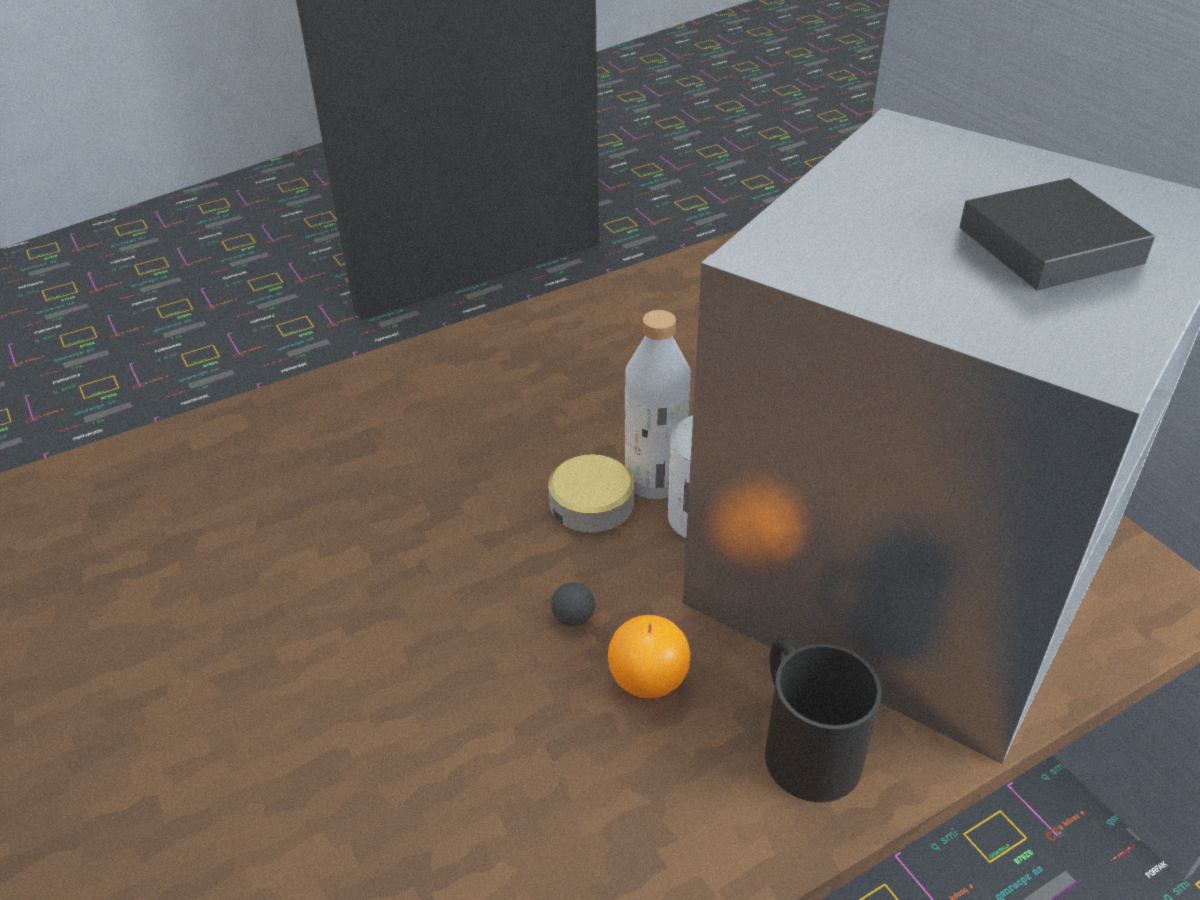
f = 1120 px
* **the ball at (572, 604) depth (cm):** 99.1
* **point (115, 242) camera depth (cm):** 287.3
* **closer one (the can at (591, 493), the box at (1055, 233)):** box
* **farther object (point (987, 273) | the bottle at (654, 404)):** bottle at (654, 404)
* **point-to-point distance the bottle at (654, 404)–the box at (1055, 233) (cm):** 40.2
